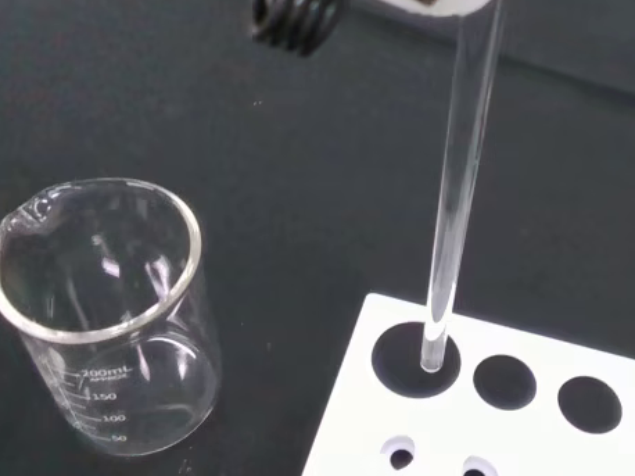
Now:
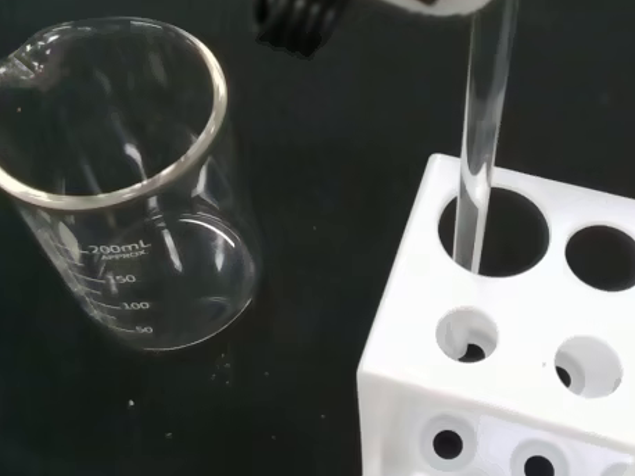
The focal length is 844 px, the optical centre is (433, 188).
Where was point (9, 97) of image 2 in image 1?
[17, 244]
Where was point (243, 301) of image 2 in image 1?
[204, 411]
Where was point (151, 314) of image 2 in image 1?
[126, 424]
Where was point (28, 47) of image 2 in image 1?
[34, 202]
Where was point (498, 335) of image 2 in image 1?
[414, 447]
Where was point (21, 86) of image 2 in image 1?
[26, 234]
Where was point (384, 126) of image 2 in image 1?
[333, 252]
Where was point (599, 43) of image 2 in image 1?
[520, 179]
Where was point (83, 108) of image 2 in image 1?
[76, 249]
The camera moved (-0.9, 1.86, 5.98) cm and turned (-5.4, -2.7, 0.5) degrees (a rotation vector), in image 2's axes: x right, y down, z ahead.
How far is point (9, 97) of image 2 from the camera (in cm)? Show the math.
Same point in image 1: (17, 244)
Lens distortion: small
Without the rotation = (17, 244) rotated by (5.4, 2.7, -0.5) degrees = (66, 167)
Shift in y = 167 - 97 = 70 px
Pixels from centre = 167 - 188 = -21 px
Depth = (focal length · move down - pixels from centre · move ahead) / shift = (844 · 1.86 - (-21) · 5.98) / 70 = (1569.84 - (-125.58)) / 70 = 1695.42 / 70 = 24.2 cm
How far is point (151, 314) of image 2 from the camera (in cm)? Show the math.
Same point in image 1: (126, 424)
Lens distortion: small
Without the rotation = (126, 424) rotated by (5.4, 2.7, -0.5) degrees = (178, 340)
Shift in x = 178 - 151 = 27 px
Pixels from centre = 178 - 433 = -255 px
Depth = (focal length · move right - pixels from centre · move ahead) / shift = (844 · (-0.9) - (-255) · 5.98) / 27 = (-759.6 - (-1524.9)) / 27 = 765.3 / 27 = 28.3 cm
